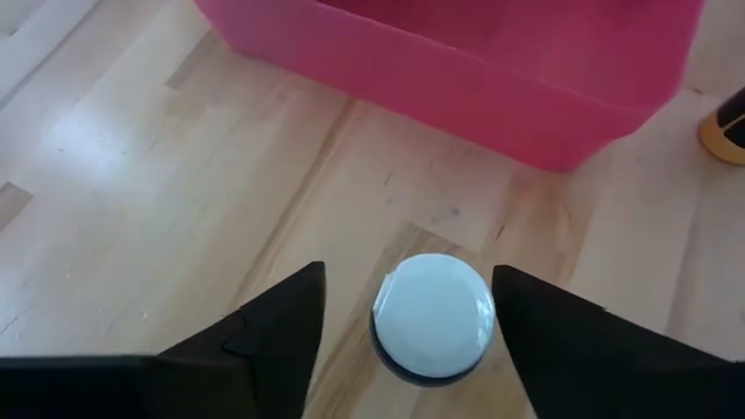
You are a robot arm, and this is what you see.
### When the pink tray at (497, 91) is dragged toward the photo's centre, which side of it leads, left or right?
a: right
b: left
b

### Suppose someone pokes the small paint bottle at (723, 126) so it slides right in the picture; does it go away from the centre or toward the centre of the frame?
a: toward the centre
b: away from the centre
b

### If the pink tray at (497, 91) were nudged away from the picture's centre line, which way would it travel, left or right?
a: right
b: left
a

